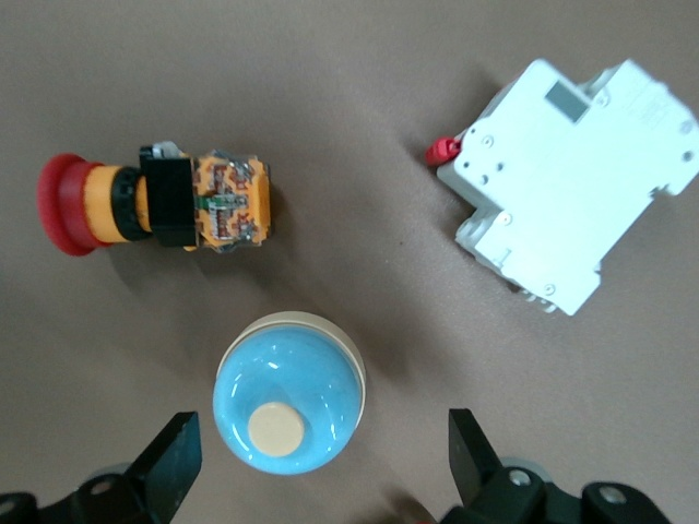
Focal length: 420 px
### In an upside-down mirrored copy of this picture, flipped only top to bottom, which half holds the white circuit breaker near (568, 180): right or left?
right

### Seen from the reverse side of a transparent slide of this photo, which side of the white circuit breaker near (568, 180) is the red-capped push button near (154, 201) on: left or right?
right

